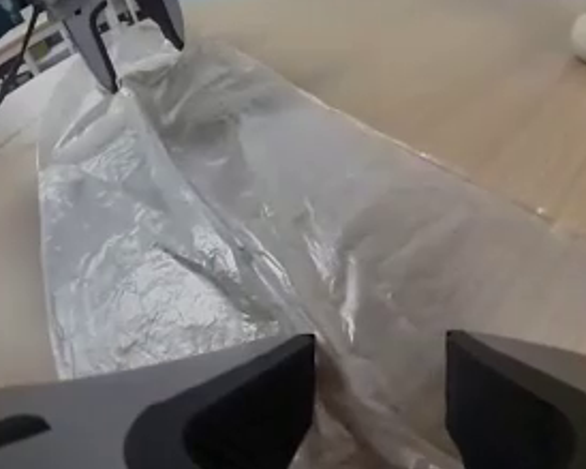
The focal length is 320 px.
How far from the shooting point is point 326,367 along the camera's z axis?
0.120 metres

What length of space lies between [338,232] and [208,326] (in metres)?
0.071

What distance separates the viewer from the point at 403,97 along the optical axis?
0.675 ft

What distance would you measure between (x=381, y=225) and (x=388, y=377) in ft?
0.224

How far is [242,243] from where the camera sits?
0.542 ft

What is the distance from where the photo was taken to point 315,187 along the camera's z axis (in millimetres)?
175

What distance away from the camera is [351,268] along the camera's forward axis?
141mm

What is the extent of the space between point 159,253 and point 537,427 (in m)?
0.175

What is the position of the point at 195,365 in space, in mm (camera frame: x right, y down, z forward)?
(-26, 35, 88)

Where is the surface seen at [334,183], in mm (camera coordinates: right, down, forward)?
(22, -28, 173)

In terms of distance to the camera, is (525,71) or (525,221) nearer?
(525,221)

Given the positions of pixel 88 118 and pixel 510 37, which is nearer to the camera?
pixel 510 37

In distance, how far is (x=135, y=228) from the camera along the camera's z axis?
7.58 inches

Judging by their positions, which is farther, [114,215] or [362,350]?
[114,215]

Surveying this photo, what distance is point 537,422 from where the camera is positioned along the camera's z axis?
2.33 inches

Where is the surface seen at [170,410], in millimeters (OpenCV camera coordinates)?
(-27, 37, 68)

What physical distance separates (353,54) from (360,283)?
0.749 feet

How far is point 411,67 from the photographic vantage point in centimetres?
23.0

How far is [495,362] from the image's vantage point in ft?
0.262

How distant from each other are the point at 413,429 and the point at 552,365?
0.051 m

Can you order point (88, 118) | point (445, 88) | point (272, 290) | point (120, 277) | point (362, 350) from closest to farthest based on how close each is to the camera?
point (362, 350) < point (272, 290) < point (120, 277) < point (445, 88) < point (88, 118)

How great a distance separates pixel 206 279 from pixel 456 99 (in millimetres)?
194

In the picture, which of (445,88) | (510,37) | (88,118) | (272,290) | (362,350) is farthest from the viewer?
(88,118)
